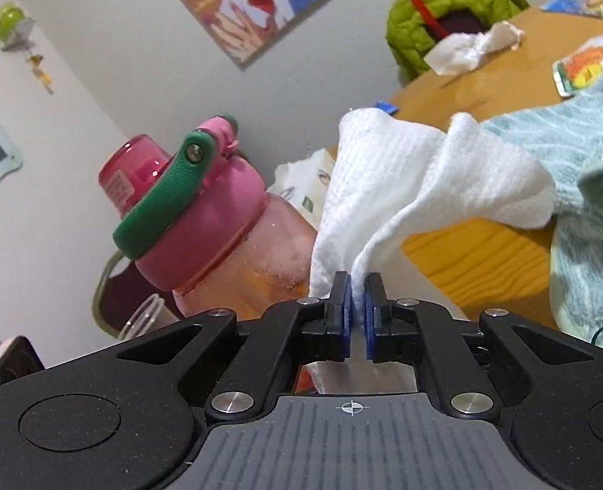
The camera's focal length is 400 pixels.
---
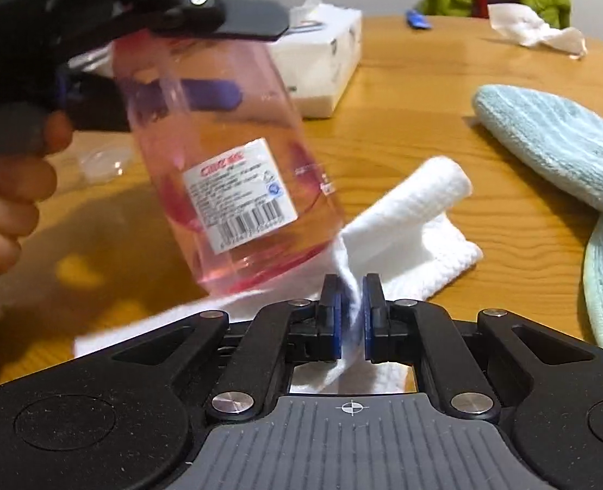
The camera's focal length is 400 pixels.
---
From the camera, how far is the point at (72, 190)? The distance from the camera to the point at (72, 190) is 30.4 cm.
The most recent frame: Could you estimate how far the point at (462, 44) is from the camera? The point at (462, 44) sits 49.2 cm from the camera.
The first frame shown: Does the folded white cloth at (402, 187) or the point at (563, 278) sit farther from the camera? Between the folded white cloth at (402, 187) and the point at (563, 278), the more distant from the lens is the point at (563, 278).
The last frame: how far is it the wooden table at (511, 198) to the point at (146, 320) The actual distance between the wooden table at (511, 198) and the point at (146, 320) is close to 21.5 cm.
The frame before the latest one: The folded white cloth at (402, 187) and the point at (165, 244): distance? As the crow flies, the folded white cloth at (402, 187) to the point at (165, 244) is 9.8 cm.
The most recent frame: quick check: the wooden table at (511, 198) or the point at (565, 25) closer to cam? Looking at the wooden table at (511, 198) and the point at (565, 25), what sits nearer the lens is the wooden table at (511, 198).
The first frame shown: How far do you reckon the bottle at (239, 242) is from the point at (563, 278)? Measured in 3D, the distance from the bottle at (239, 242) to the point at (563, 278) is 15.2 cm.
